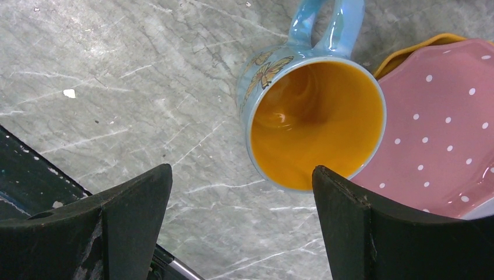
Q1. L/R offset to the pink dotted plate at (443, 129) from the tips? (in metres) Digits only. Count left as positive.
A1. -0.20

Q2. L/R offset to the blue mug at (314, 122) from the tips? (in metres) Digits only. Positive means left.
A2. -0.06

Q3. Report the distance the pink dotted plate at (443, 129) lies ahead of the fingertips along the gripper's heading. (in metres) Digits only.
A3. 0.09

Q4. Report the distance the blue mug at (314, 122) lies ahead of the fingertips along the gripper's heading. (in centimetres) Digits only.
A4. 8

